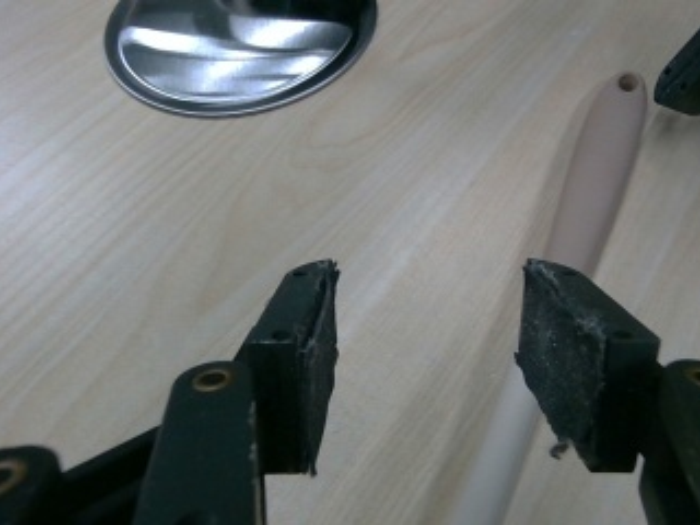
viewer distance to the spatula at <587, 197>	19 cm
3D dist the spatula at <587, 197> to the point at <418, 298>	8 cm
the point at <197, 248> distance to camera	20 cm
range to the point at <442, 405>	16 cm
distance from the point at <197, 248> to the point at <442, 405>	11 cm
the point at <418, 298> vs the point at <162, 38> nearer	the point at <418, 298>
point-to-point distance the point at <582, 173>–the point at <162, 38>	22 cm
